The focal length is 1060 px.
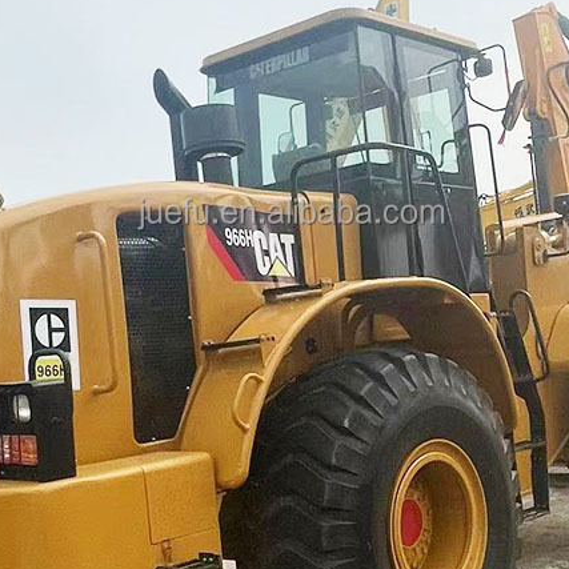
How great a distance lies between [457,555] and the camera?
4.12m

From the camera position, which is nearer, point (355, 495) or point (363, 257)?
point (355, 495)

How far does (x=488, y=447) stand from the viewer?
419cm

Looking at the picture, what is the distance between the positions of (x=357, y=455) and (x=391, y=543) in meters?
0.34

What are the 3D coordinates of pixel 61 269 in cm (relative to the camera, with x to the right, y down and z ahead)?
(-77, -5, 367)

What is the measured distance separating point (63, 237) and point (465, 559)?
1.93 metres

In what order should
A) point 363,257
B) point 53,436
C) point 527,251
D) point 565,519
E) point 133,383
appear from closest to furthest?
point 53,436
point 133,383
point 363,257
point 527,251
point 565,519

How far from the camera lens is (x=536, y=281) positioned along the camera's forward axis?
589 cm

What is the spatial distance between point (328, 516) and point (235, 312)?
94cm

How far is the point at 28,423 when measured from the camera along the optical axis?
3297mm

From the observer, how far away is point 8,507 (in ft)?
10.4

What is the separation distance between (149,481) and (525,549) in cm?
340

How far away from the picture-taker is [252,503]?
3725 mm

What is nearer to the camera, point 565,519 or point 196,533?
point 196,533

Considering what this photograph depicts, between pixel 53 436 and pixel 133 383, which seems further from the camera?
pixel 133 383

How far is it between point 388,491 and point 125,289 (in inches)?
46.2

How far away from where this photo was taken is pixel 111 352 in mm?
3723

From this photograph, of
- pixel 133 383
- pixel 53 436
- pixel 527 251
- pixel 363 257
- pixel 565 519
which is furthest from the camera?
pixel 565 519

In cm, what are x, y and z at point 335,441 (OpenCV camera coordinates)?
(17, 53, 364)

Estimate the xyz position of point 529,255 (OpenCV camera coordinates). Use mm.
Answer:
(1347, -162, 5825)

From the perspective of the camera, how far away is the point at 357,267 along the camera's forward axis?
4.75 m

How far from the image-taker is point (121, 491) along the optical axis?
3.33 metres

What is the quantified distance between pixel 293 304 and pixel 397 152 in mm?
1202
